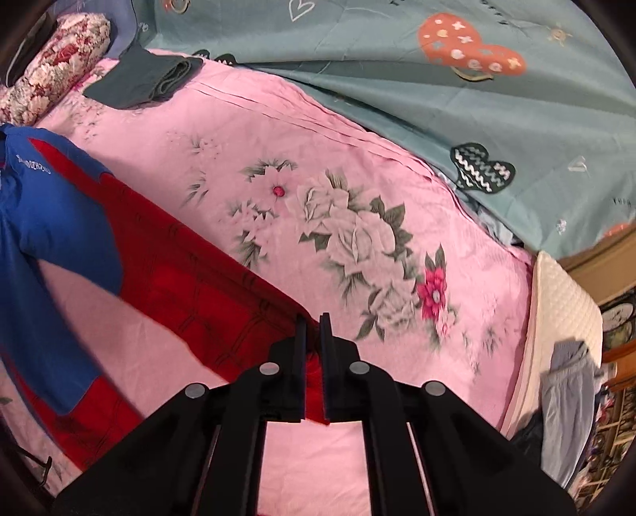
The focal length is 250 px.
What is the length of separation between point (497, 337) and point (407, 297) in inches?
10.27

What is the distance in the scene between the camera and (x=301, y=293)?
26.1cm

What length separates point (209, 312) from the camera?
171 millimetres

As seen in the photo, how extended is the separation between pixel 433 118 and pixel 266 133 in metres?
0.27

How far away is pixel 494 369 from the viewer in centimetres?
33.1

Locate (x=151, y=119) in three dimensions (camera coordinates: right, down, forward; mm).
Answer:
(-266, -228, 283)

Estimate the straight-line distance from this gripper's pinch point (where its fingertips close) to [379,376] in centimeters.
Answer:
6.1

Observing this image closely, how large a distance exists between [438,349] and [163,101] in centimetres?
59.5

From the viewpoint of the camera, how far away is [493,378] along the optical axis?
0.32 meters

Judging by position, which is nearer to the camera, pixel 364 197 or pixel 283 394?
pixel 283 394

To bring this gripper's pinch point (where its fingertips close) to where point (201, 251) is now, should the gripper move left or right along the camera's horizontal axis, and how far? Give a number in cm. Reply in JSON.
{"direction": "left", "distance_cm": 8.7}

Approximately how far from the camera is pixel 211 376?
202 mm

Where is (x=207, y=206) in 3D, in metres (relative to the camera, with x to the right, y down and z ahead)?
(-0.126, -0.063, 0.264)

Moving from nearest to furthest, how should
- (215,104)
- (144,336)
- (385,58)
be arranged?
(144,336) < (385,58) < (215,104)

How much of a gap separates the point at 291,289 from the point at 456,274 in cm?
26.3

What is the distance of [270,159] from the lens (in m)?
0.31

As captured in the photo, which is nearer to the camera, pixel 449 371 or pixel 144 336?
pixel 144 336

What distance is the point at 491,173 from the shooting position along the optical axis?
0.36 metres

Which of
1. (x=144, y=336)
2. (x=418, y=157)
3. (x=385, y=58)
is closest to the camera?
(x=144, y=336)

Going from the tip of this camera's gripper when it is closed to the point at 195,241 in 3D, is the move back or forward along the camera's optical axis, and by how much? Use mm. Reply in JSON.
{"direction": "forward", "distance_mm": 41}

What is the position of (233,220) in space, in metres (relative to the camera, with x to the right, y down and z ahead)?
(-0.093, -0.044, 0.267)

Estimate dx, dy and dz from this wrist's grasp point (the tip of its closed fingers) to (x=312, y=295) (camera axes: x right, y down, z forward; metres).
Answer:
(-0.004, 0.002, 0.134)

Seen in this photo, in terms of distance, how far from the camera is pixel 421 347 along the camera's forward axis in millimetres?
284

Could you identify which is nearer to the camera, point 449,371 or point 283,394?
point 283,394

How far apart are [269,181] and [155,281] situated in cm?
18.6

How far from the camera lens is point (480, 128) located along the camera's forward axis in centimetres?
29.3

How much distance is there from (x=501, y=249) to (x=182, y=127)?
24.84 inches
